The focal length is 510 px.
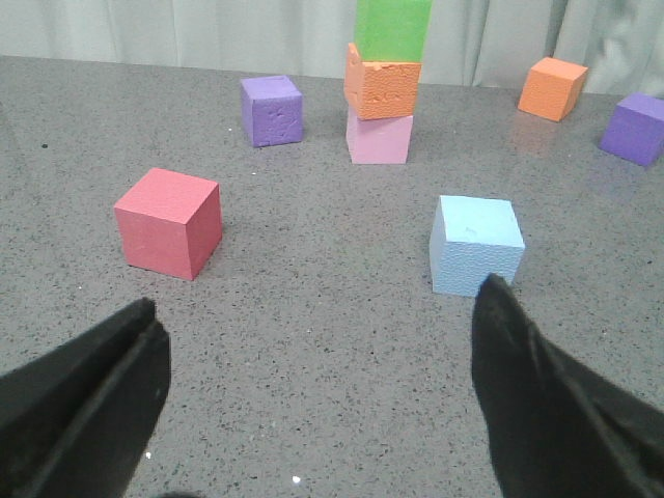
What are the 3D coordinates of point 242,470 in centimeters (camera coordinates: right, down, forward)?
(-5.3, 14.4, 30.2)

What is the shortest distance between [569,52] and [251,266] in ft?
1.919

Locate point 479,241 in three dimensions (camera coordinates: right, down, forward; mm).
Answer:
(113, 12, 390)

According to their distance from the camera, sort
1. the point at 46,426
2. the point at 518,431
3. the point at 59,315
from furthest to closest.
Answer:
the point at 59,315
the point at 518,431
the point at 46,426

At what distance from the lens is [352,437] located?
0.322m

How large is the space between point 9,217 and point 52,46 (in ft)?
1.300

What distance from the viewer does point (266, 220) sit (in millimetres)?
488

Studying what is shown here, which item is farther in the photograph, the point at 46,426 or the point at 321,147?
the point at 321,147

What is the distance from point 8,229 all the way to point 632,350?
0.528 meters

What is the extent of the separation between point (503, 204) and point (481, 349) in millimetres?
342

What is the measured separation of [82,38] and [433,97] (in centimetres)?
51.4

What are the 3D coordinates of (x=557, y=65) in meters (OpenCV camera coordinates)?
(0.302, -0.215, 0.689)

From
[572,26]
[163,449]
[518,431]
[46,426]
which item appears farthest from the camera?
[572,26]

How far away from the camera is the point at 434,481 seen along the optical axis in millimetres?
304

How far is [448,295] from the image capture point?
0.426m

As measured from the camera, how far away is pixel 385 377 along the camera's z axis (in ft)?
1.174

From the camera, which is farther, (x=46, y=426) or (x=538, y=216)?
(x=538, y=216)

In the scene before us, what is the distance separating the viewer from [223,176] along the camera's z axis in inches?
21.34

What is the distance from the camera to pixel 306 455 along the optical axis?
0.311 meters

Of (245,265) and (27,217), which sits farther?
(27,217)

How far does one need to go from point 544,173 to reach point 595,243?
0.123 meters

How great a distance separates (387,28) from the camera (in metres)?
0.488

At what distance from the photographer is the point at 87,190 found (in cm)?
51.0
